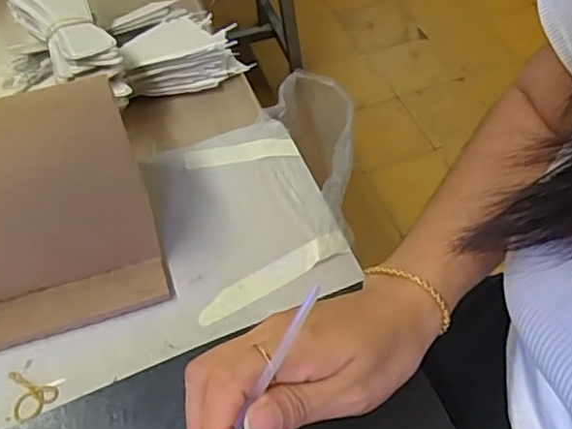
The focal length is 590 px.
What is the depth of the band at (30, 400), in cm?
38.5
